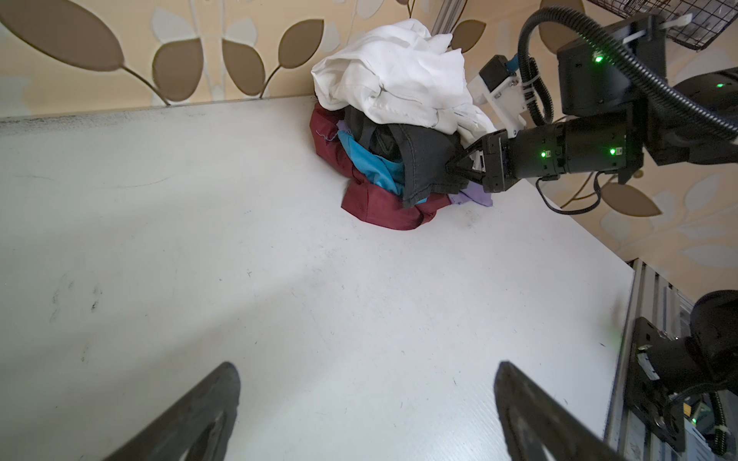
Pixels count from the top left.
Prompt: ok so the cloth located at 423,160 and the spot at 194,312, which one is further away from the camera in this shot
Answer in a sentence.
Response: The cloth located at 423,160, it's more distant.

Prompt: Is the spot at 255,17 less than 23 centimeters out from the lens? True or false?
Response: False

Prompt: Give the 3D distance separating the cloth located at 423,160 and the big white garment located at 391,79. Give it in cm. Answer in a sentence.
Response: The distance is about 11.7 centimeters.

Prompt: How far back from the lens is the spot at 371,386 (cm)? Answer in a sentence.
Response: Its depth is about 26.0 centimeters.

